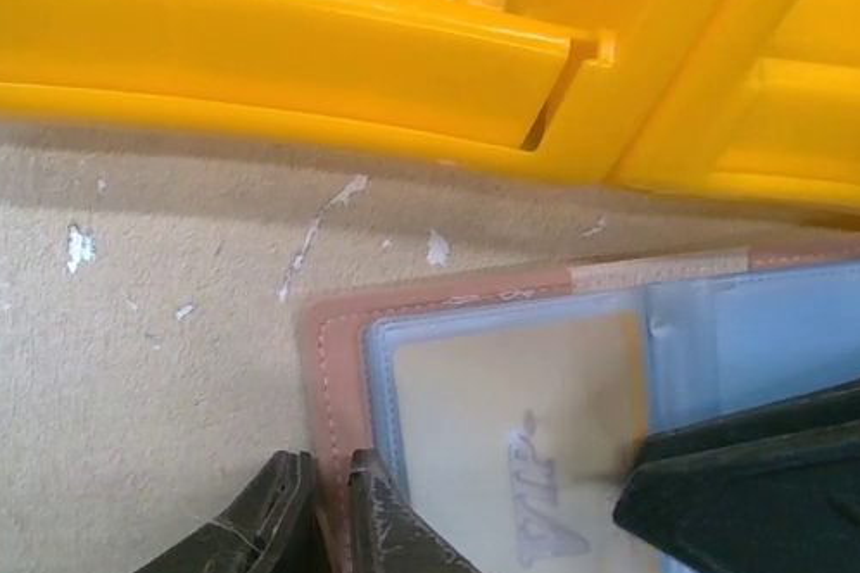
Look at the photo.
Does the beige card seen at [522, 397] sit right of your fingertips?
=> Yep
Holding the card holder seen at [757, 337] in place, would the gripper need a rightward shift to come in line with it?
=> Yep
